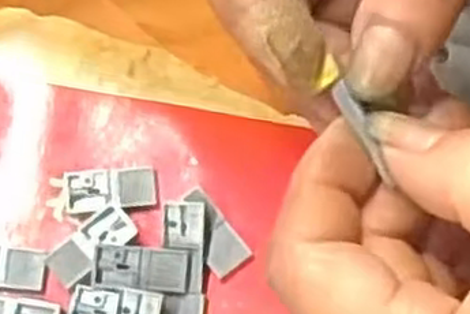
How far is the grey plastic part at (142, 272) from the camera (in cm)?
28.4
